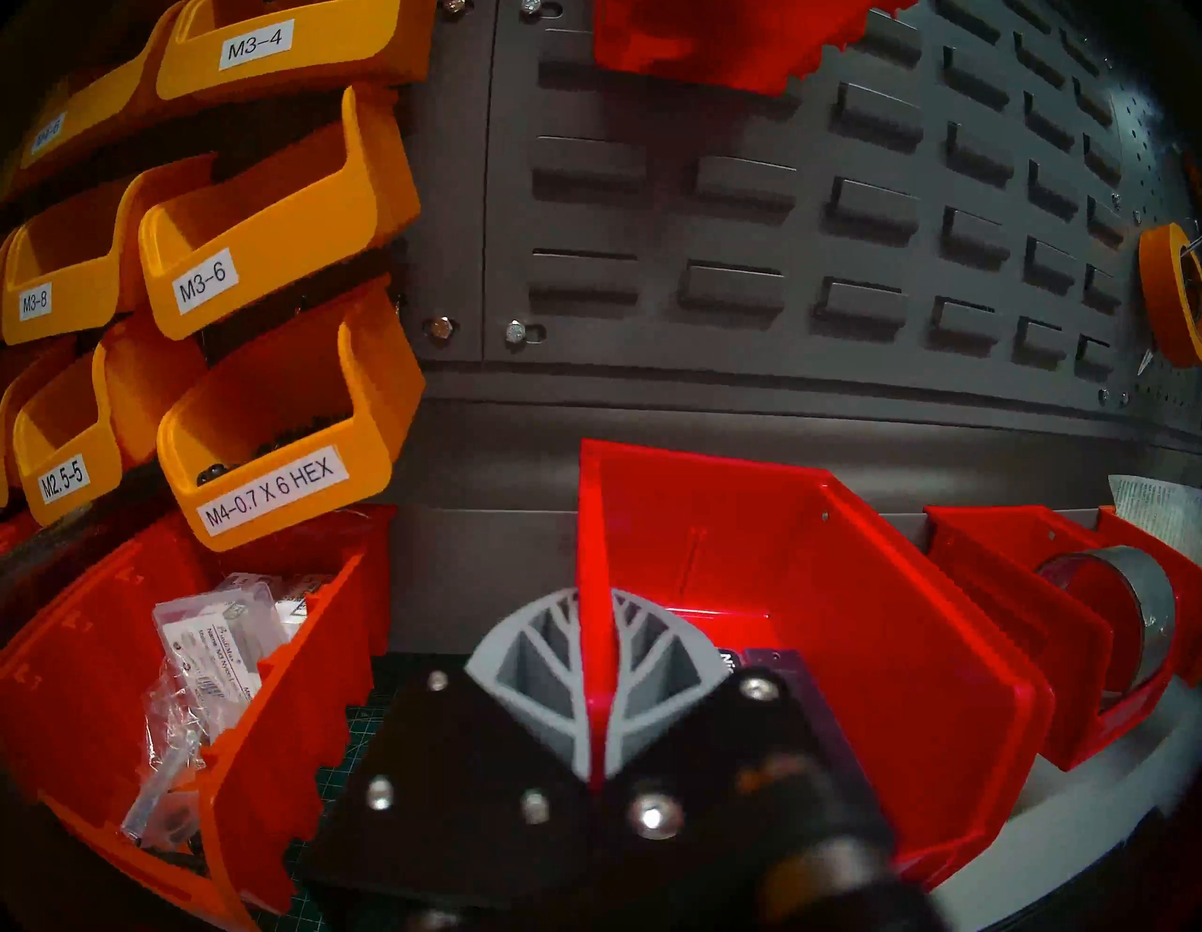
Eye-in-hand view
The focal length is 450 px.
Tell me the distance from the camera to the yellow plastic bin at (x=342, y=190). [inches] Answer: about 4.6 inches
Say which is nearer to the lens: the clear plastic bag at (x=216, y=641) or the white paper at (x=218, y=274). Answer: the white paper
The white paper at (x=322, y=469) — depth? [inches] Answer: about 5.6 inches
